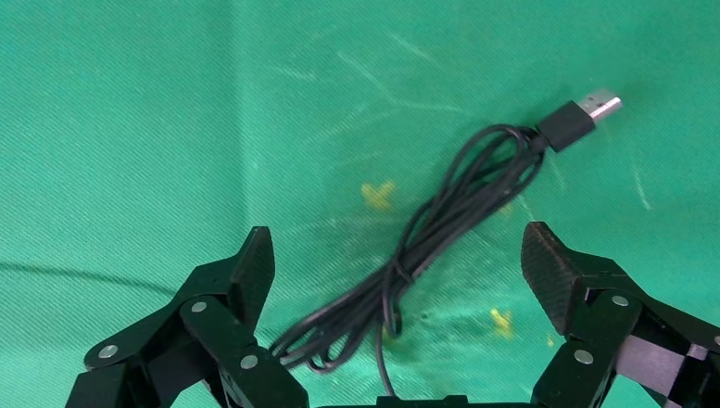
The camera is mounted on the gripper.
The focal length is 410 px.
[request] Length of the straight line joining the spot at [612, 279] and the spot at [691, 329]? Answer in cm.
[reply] That's roughly 2.1 cm.
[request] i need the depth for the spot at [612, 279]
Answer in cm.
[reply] Somewhere near 10.8 cm.
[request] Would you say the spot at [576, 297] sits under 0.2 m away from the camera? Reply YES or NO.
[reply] YES.
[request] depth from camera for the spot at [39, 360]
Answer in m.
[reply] The camera is 0.181 m from the spot at [39, 360].
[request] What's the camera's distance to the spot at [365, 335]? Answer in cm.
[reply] I'd estimate 18.4 cm.
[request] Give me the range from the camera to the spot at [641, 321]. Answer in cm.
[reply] Maybe 9.7 cm.
